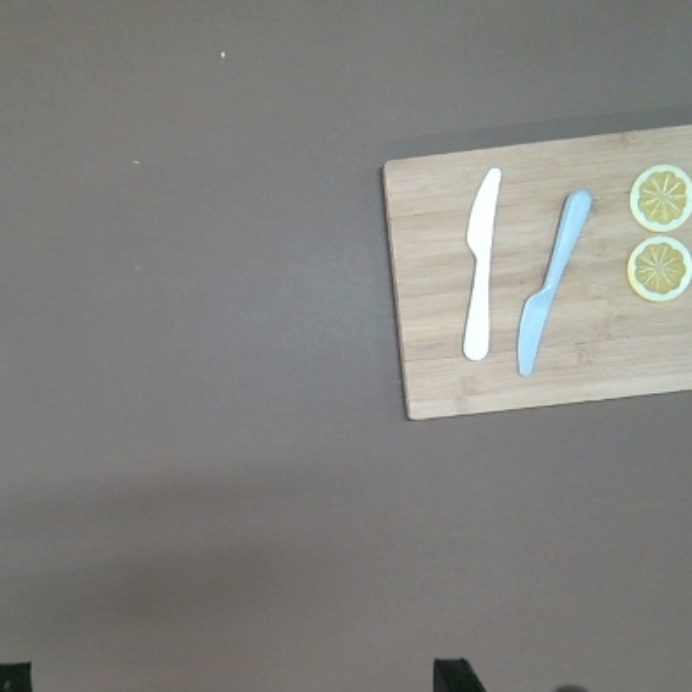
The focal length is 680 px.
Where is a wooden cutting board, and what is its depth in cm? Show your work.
Position in the image: (612, 343)
Edges: (564, 140), (592, 399)
Apparent size = √((592 − 564)² + (399 − 140)²) = 261 px
True size ≈ 24.0 cm
Depth = focal length × true size ÷ apparent size = 680 × 24.0 ÷ 261 = 62.5 cm
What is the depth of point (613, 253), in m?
0.626
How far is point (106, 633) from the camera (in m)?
0.675
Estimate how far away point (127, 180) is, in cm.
64.0
